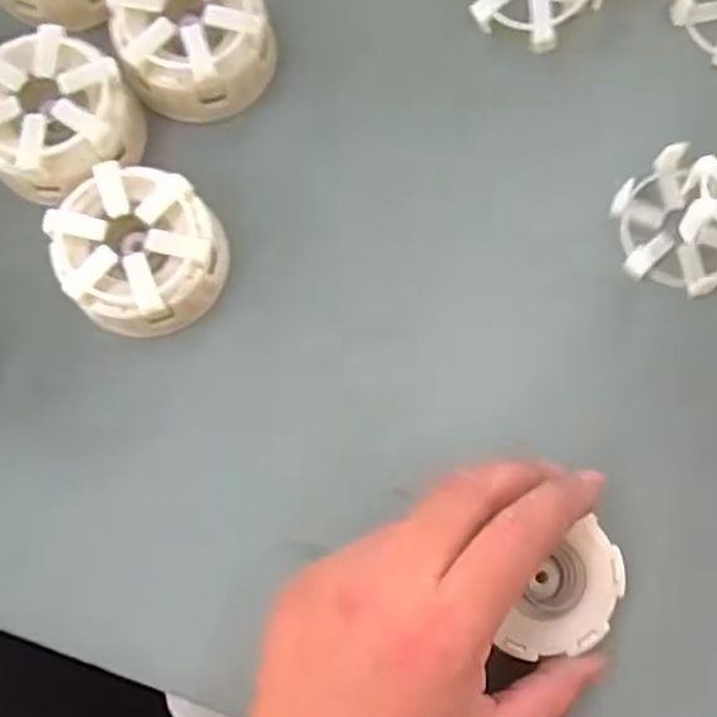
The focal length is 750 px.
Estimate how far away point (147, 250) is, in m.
0.280
